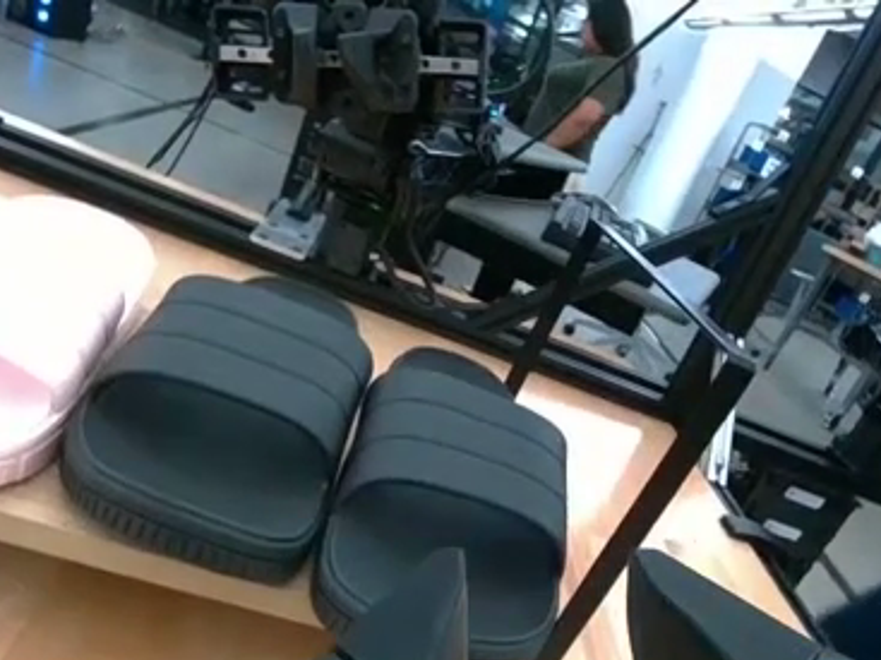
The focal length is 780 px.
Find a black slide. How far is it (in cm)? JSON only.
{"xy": [207, 435], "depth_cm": 27.3}
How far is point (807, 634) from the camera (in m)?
0.506
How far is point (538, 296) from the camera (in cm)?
72.1
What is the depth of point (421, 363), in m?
0.399
